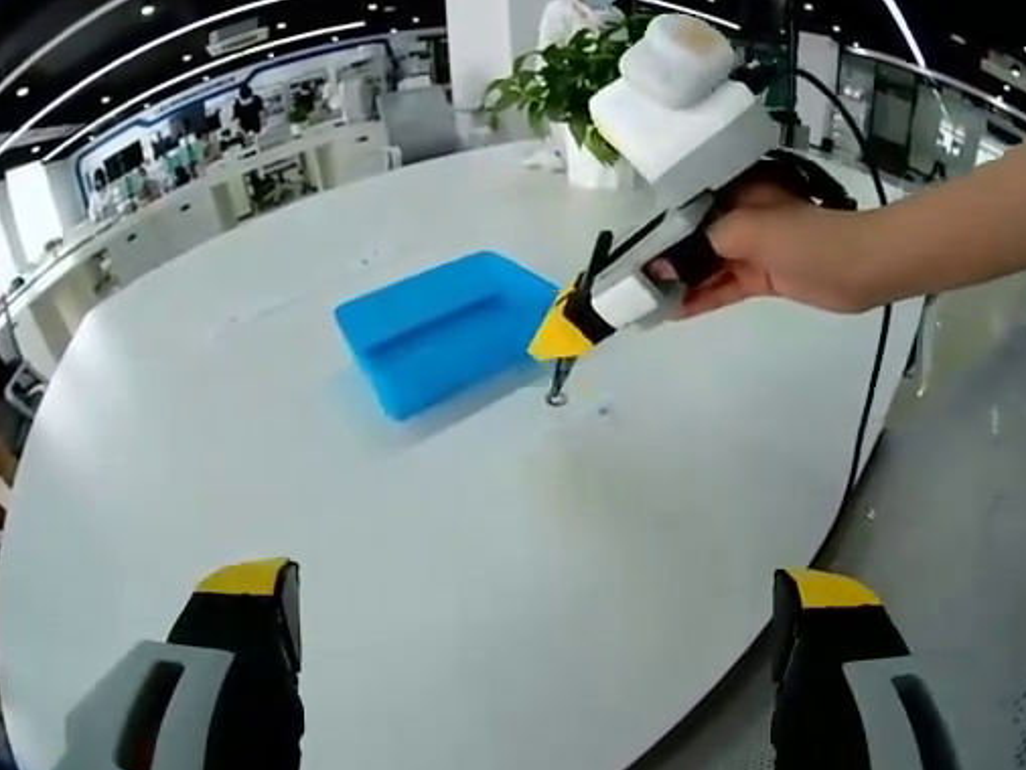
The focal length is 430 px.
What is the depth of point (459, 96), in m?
3.10
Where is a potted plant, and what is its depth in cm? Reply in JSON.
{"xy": [554, 80], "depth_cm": 61.7}
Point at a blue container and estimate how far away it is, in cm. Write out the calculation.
Location: (406, 343)
Edge pixels: (361, 368), (546, 280)
Size in the image = √((546 - 361)² + (368 - 280)²) = 205 px
Real size ≈ 18.5 cm
Depth = focal length · real size / size in the image = 430 · 18.5 / 205 = 38.8 cm
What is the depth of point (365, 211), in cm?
73.4
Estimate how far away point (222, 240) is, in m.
0.75
